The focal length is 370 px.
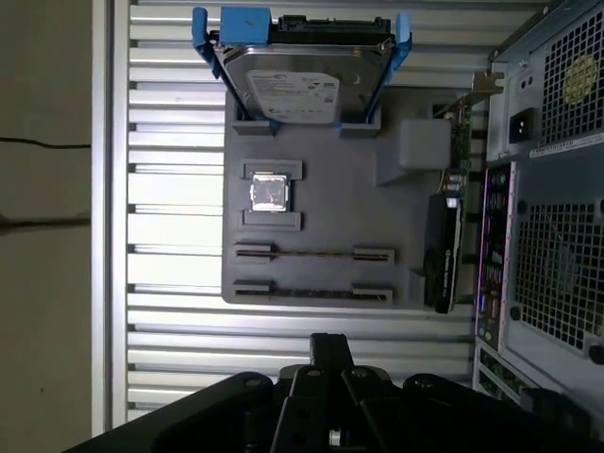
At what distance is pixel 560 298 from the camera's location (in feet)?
0.777

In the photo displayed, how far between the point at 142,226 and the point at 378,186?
0.230 meters

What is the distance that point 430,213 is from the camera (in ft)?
1.031

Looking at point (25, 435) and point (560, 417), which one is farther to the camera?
point (25, 435)

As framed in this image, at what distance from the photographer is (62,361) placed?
120.8 centimetres

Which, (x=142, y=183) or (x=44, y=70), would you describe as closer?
(x=142, y=183)

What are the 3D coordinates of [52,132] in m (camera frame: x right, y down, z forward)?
(-0.790, -0.309, 1.165)

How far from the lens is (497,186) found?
318 millimetres

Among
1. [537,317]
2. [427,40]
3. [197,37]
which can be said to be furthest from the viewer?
[427,40]

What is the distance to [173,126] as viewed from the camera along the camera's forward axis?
0.357m

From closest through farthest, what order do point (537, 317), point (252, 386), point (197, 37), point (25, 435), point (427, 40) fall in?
point (252, 386) < point (197, 37) < point (537, 317) < point (427, 40) < point (25, 435)

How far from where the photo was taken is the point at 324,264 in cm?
35.1

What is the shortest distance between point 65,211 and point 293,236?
1114 millimetres

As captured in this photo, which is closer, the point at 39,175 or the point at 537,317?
the point at 537,317

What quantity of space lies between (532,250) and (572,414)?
10.8 cm

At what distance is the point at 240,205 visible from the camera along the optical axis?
348 millimetres

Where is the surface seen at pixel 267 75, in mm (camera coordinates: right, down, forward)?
(-22, -97, 234)

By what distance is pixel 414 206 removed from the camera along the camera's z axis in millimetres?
347

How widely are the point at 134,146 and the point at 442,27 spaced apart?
0.314 m

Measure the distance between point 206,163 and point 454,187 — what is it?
0.223m

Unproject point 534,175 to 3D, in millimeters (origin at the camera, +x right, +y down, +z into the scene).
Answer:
(168, -40, 267)

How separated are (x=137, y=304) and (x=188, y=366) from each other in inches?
3.14

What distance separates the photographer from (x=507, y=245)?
0.299 meters
